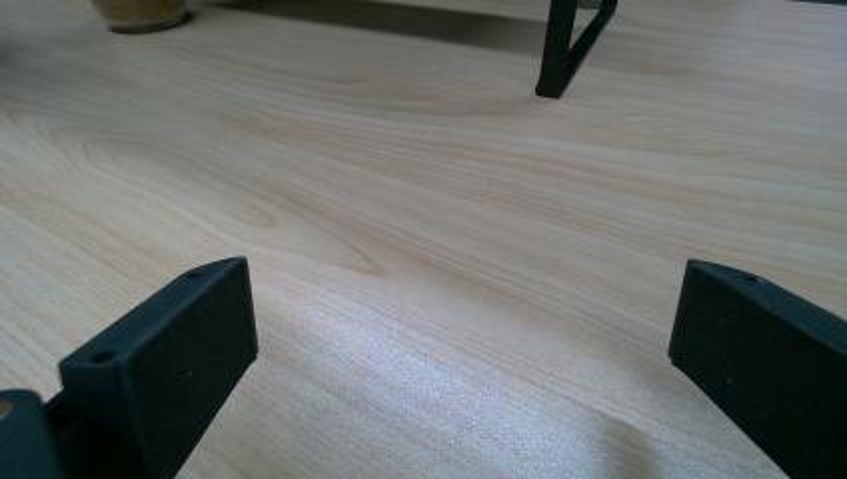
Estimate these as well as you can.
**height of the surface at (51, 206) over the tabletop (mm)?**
Around 0 millimeters.

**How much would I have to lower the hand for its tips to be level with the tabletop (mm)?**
Around 53 millimeters.

